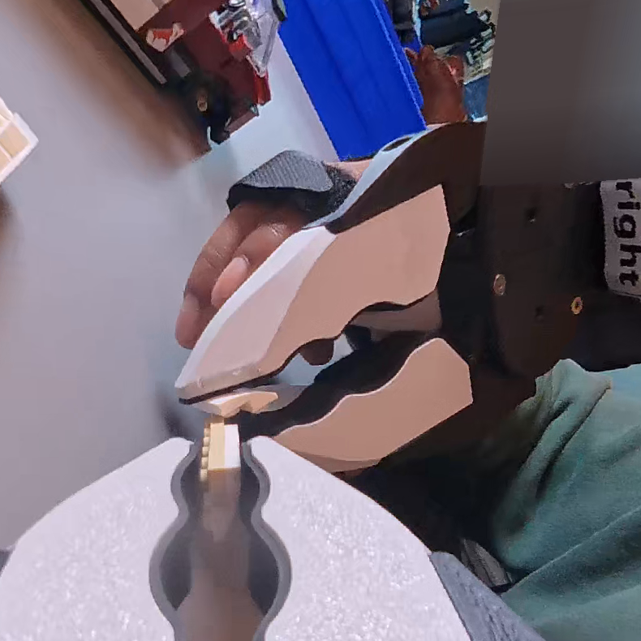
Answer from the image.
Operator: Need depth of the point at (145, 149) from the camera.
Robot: 290 millimetres
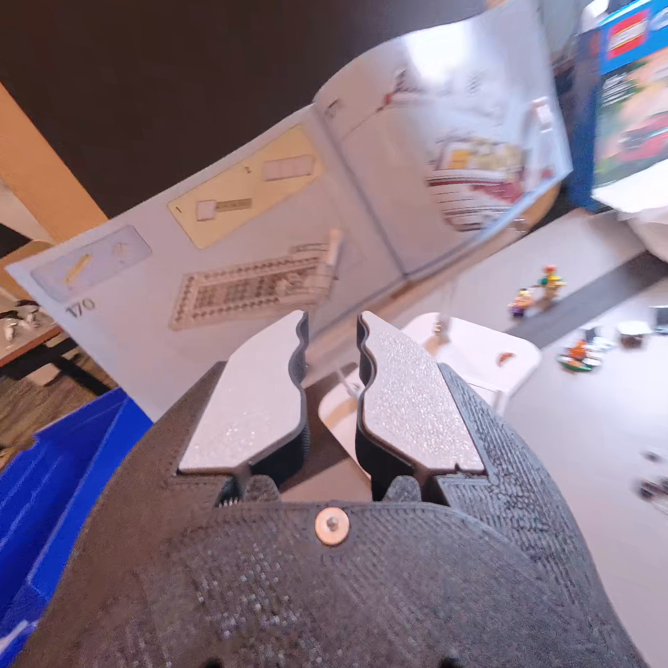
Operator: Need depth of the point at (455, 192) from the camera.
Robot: 176 millimetres
